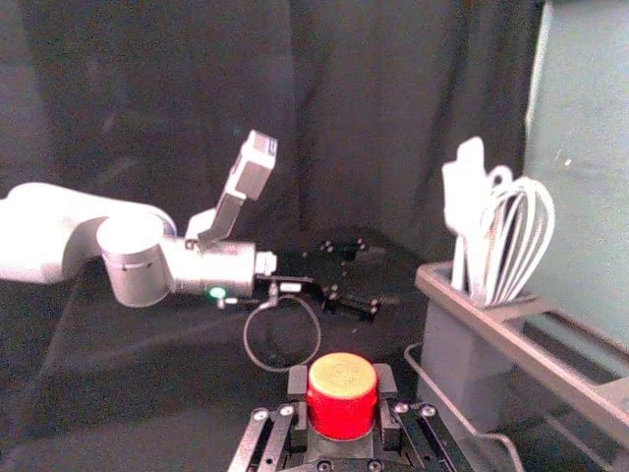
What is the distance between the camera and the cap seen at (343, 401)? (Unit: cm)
12.6
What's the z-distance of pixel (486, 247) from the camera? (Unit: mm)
268
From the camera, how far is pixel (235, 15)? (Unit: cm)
67.3
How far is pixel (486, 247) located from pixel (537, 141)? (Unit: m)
0.706
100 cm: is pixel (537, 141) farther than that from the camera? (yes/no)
No.
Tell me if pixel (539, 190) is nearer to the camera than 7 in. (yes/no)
No.
